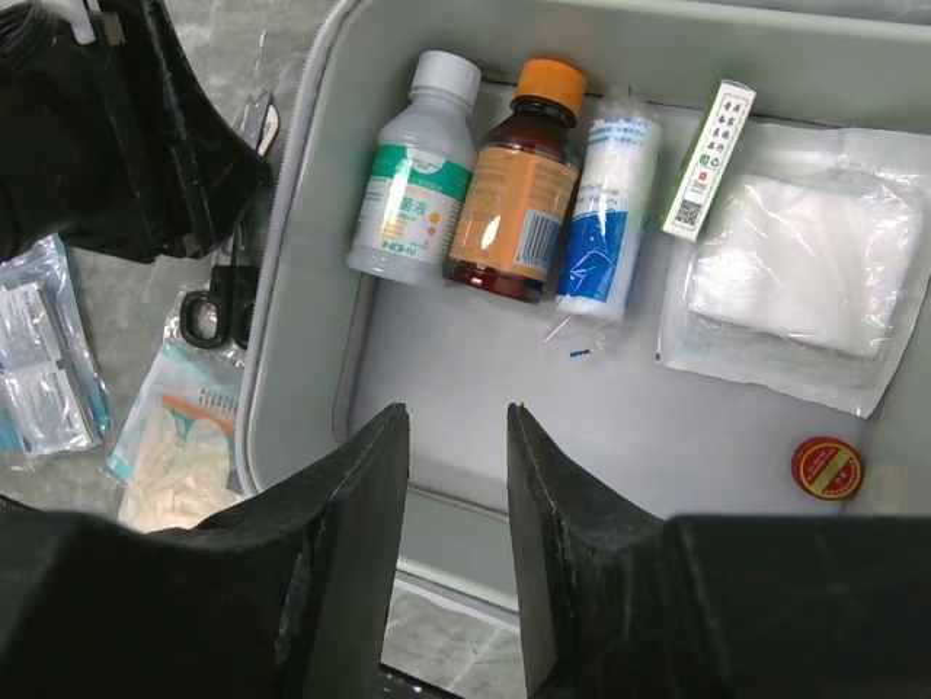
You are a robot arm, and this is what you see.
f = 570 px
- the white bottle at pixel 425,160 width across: 4.0 centimeters.
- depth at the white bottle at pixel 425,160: 23.8 centimeters.
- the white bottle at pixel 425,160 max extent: 9.8 centimeters.
